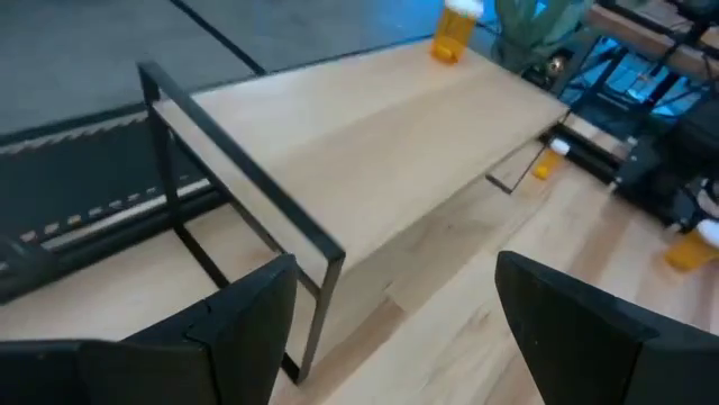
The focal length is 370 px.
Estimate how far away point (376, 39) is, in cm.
291.5
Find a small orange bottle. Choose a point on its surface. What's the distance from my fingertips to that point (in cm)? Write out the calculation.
Where the fingertips would meet: at (396, 269), depth ≈ 11.0 cm
Small orange bottle: at (445, 48), depth ≈ 43.8 cm
Ahead = object depth - fingertip depth = 43.8 - 11.0 = 32.8 cm
Right of the fingertips ≈ 8.9 cm
Down from the fingertips ≈ -20.9 cm
Total distance = √(ahead² + right² + down²) = √(32.8² + 8.9² + (-20.9)²) = 39.9 cm
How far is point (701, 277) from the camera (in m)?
0.52
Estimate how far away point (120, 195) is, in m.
1.38
